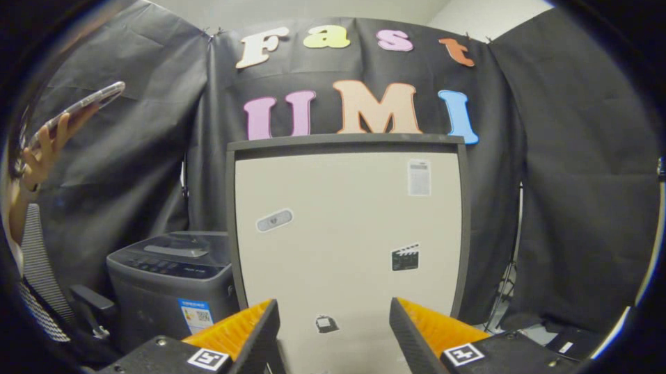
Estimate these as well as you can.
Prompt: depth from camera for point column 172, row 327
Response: 0.283m

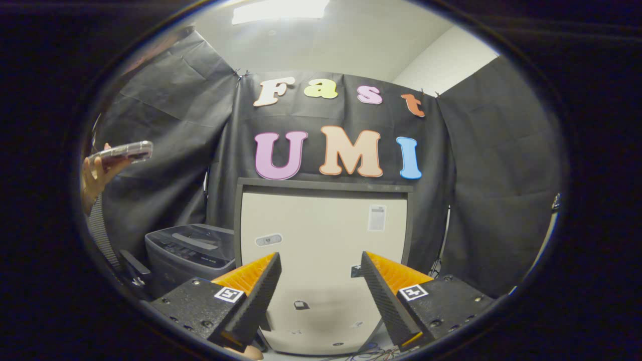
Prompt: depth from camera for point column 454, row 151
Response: 0.901m

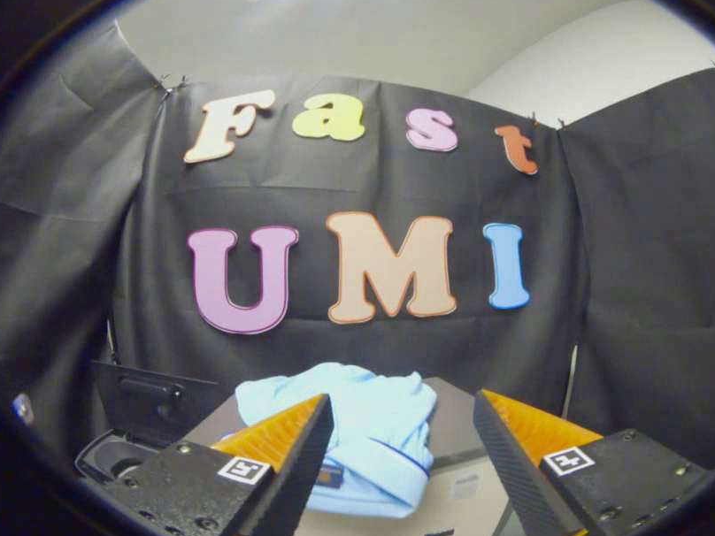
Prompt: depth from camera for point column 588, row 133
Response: 0.827m

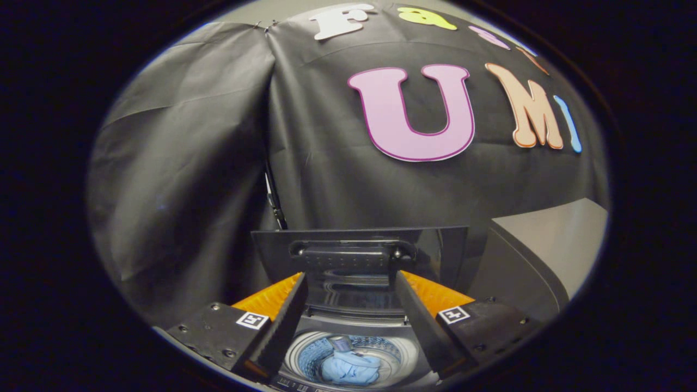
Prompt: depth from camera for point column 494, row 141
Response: 0.306m

